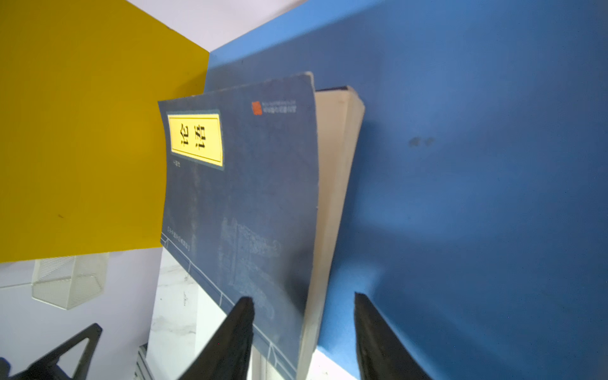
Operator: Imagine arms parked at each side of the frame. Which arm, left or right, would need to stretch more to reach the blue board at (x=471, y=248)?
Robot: Left
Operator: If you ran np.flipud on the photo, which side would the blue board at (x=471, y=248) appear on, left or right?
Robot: Right
